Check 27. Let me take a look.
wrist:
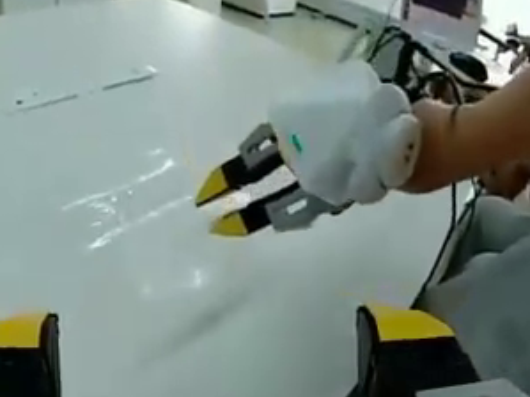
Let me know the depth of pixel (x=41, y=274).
30.2 cm.

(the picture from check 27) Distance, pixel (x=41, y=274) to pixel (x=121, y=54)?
56.2 cm.

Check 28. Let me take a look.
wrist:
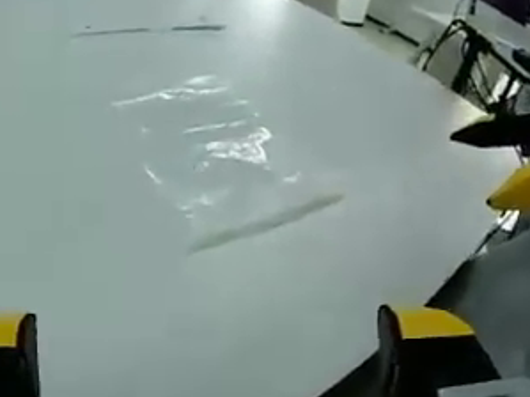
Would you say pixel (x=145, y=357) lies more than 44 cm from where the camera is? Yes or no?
No.

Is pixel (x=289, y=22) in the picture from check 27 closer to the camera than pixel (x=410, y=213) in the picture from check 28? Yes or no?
No.

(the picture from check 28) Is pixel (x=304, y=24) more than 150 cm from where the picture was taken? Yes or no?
No.

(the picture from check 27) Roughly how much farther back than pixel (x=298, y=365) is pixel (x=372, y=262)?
11.4 cm.

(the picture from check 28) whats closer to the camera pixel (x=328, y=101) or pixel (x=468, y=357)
Pixel (x=468, y=357).

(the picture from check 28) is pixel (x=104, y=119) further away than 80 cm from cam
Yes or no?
No.

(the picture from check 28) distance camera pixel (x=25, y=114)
31.9 cm.

